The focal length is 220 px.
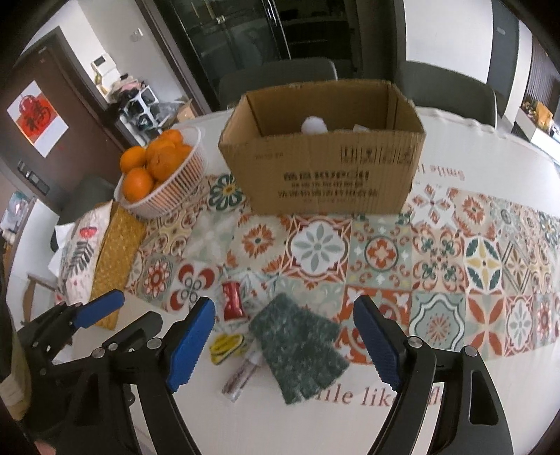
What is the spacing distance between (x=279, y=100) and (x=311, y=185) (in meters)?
0.160

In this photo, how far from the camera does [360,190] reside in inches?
10.30

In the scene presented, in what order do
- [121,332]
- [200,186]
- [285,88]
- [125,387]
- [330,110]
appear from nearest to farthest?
[125,387], [121,332], [285,88], [330,110], [200,186]

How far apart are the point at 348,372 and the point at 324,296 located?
0.349 feet

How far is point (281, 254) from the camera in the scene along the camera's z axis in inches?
12.30

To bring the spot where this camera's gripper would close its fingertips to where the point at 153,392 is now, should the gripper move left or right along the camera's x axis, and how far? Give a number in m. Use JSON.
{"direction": "left", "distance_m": 0.043}

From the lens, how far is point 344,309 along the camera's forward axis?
25.8 centimetres

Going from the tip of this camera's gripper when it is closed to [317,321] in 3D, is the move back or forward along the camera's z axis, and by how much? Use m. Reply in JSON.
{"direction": "forward", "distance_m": 0.109}

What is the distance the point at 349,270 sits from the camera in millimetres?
280

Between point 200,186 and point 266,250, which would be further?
point 200,186

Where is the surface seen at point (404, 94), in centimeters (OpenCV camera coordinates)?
(33.5, -40.7, 42.7)

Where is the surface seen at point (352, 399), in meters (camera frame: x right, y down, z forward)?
(0.085, 0.193, 0.202)

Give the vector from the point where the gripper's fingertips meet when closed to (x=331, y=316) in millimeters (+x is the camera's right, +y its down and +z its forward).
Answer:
(61, 59, 129)

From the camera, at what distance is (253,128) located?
1.059ft

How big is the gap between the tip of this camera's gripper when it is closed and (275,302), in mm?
135

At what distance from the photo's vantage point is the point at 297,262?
303mm

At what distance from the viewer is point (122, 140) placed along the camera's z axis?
1.396 m

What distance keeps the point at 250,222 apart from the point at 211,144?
0.984 ft

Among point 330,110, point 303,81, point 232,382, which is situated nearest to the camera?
point 232,382

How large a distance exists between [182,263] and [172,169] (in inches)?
6.88

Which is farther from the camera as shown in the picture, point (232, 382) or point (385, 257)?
point (385, 257)

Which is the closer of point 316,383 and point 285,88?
point 316,383

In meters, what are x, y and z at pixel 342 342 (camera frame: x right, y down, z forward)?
(0.073, 0.125, 0.240)

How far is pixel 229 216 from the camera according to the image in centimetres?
37.1

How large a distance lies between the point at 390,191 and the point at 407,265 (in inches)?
4.07

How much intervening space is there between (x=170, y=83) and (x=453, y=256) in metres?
1.948

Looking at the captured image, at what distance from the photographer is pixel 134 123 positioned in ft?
4.395
